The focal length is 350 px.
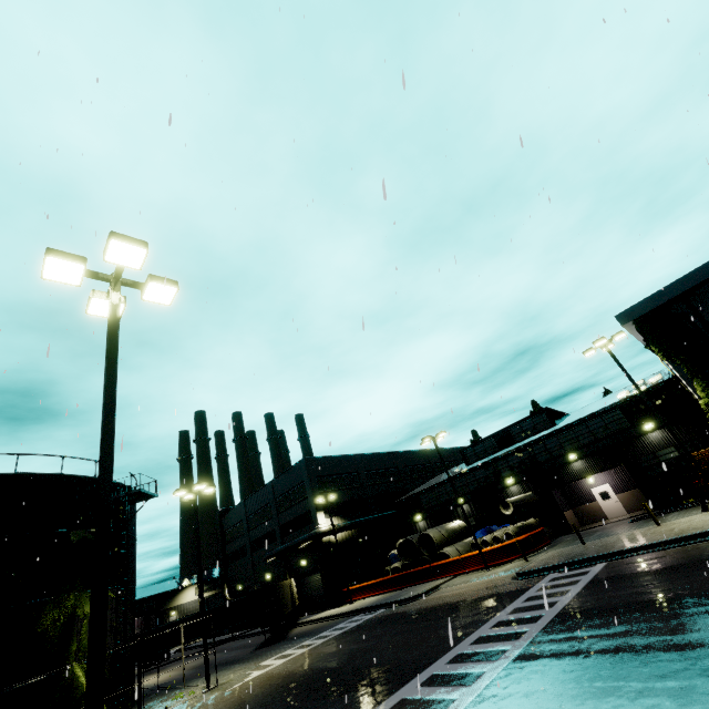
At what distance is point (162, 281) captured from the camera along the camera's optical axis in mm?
8203

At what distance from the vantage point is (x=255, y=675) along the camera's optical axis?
18.3 m

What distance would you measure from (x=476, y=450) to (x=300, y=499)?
21.1 meters

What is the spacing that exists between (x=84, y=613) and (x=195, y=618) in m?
27.7

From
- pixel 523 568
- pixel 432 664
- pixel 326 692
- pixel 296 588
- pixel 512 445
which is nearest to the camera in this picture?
pixel 432 664

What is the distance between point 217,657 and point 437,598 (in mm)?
21286

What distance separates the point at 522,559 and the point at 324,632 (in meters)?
14.5

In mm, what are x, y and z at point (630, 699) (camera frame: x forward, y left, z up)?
(6168, -4809, -6004)

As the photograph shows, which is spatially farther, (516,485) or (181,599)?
(181,599)

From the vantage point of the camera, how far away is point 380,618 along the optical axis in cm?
2186

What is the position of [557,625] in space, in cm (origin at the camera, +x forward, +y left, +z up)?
(1074, -616, -821)

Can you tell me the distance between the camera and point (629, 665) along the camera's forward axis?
724 cm

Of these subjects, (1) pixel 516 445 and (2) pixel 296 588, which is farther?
(2) pixel 296 588

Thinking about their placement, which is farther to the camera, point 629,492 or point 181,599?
point 181,599

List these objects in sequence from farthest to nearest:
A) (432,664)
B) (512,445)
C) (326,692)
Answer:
(512,445) → (326,692) → (432,664)

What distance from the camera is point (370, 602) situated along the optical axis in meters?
28.9

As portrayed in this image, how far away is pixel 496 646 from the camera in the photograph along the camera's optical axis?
1076cm

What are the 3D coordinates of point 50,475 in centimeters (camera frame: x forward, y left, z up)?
(1983, 1701, -678)

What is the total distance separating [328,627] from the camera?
2542 cm

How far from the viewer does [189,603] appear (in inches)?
2586

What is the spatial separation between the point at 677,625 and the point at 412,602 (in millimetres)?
18945

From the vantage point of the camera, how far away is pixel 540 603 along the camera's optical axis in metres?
13.6

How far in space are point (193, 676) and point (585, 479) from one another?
3406cm
